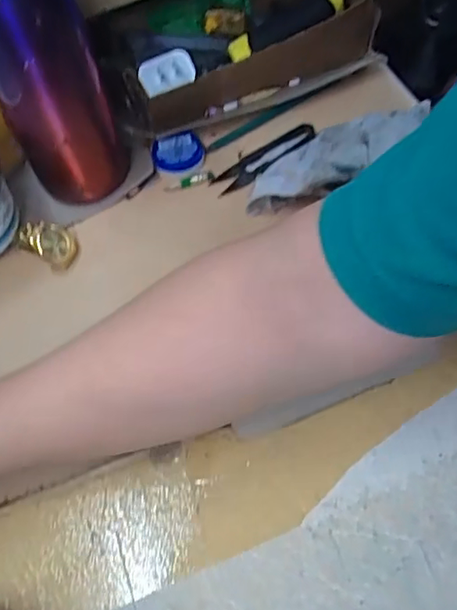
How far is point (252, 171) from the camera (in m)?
0.441
